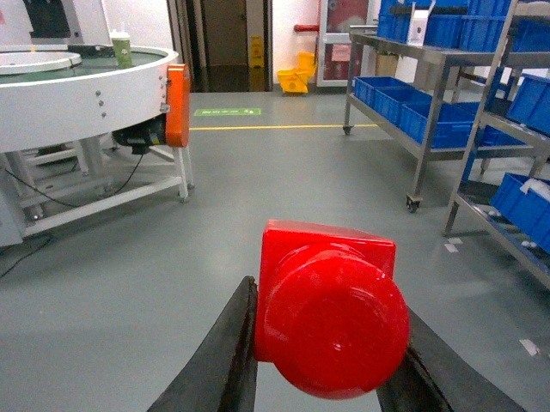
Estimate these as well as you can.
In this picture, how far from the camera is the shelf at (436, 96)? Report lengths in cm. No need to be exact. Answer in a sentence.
The range from the camera to the shelf at (436, 96) is 177 cm.

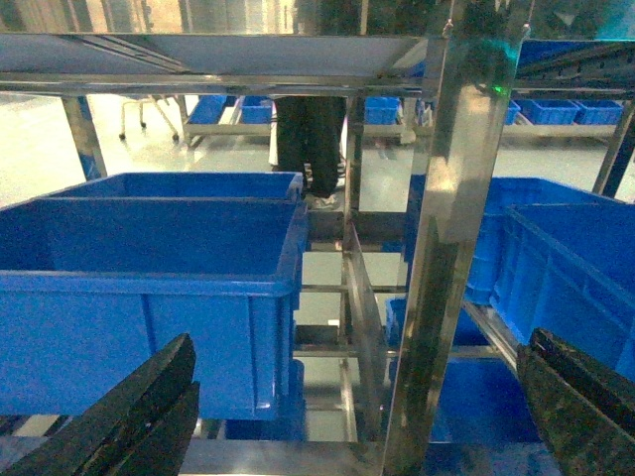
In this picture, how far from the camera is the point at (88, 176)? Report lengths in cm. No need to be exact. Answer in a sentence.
The range from the camera to the point at (88, 176) is 99 cm.

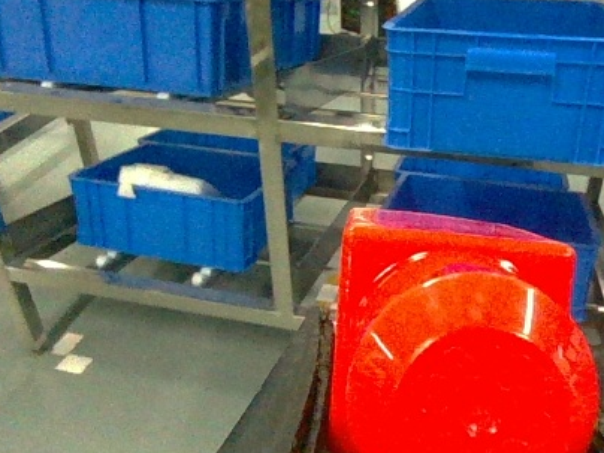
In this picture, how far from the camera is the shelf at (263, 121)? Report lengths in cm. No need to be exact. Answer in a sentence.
The range from the camera to the shelf at (263, 121) is 96 cm.

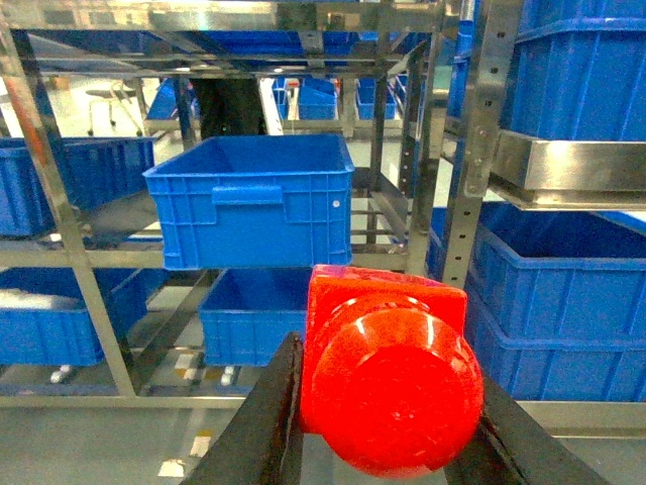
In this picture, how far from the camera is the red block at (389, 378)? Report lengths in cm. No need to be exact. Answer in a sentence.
The range from the camera to the red block at (389, 378) is 6 cm.

